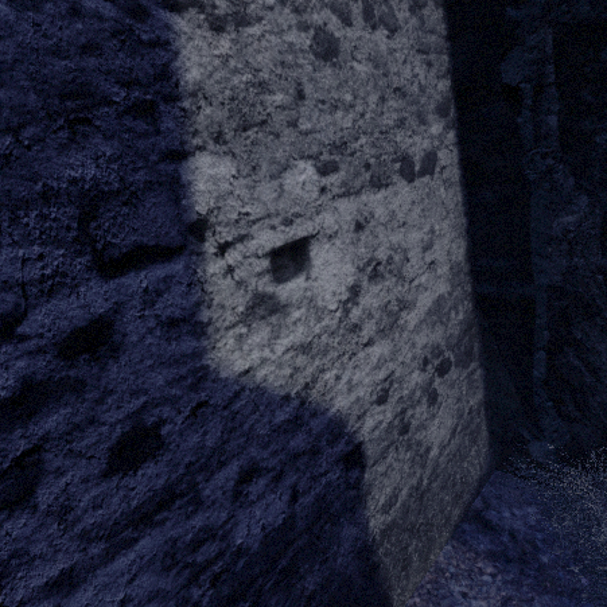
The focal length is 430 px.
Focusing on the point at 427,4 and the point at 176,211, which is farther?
the point at 427,4

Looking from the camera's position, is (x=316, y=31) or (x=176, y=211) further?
(x=316, y=31)

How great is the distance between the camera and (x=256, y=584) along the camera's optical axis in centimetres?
200

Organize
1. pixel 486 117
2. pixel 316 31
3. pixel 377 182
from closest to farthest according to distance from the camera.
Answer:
1. pixel 316 31
2. pixel 377 182
3. pixel 486 117

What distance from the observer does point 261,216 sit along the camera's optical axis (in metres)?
1.78

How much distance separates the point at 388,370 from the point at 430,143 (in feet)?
4.67

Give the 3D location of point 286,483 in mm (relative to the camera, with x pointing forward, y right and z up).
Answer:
(2064, -89, -814)

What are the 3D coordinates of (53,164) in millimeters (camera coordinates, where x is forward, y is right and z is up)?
(1204, -746, 414)

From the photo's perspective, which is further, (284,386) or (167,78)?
(284,386)

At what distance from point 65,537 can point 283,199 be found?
56.5 inches

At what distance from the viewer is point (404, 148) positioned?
97.3 inches

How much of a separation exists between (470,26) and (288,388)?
2.49 m

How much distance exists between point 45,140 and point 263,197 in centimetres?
84

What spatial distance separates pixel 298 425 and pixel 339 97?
1.59 meters

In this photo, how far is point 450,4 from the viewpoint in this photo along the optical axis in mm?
2648

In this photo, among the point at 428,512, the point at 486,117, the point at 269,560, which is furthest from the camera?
the point at 428,512

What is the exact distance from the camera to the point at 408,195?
8.35 ft

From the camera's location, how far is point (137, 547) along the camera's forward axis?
157 cm

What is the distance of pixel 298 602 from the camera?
2211mm

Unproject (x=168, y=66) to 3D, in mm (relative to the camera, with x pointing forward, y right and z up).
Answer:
(1413, -475, 834)

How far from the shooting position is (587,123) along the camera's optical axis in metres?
2.44

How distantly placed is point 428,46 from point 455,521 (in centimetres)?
327

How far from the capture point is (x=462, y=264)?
3.11 m
